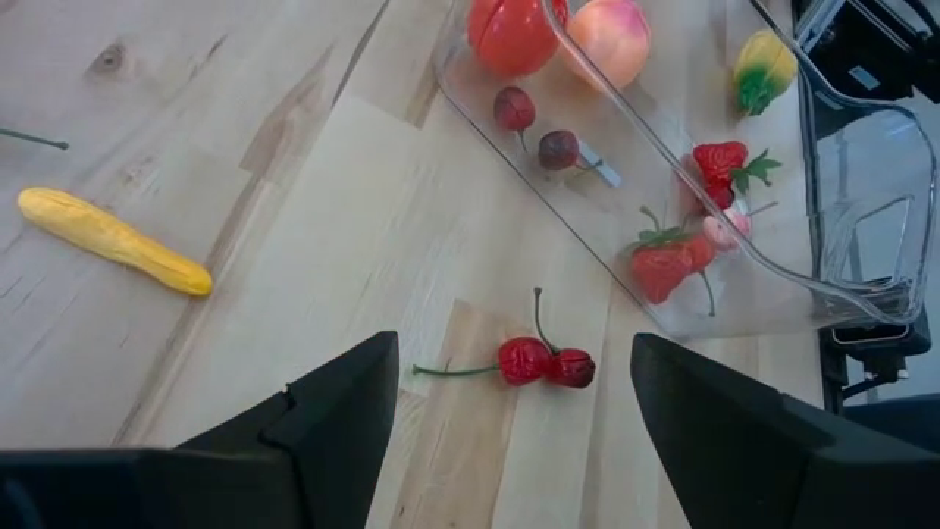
With the least rotation, the arm should get the thin stem seen at column 34, row 138 off the edge of the image. Should the camera yaw left or right? Return JSON. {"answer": "right"}
Reading the image from right to left, which do you come to first, the thin stem seen at column 34, row 138 or the tupperware seen at column 824, row 266? Return JSON. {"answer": "the tupperware"}
If this photo were printed on thin paper and viewed from the front, which side would the tupperware seen at column 824, row 266 be on, left or right? Return JSON. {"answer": "right"}
If the tupperware seen at column 824, row 266 and the thin stem seen at column 34, row 138 were lined up directly in front of the lens without changing how far each is from it, which would be at least partly hidden, the tupperware seen at column 824, row 266 or the thin stem seen at column 34, row 138? Return JSON. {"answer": "the tupperware"}
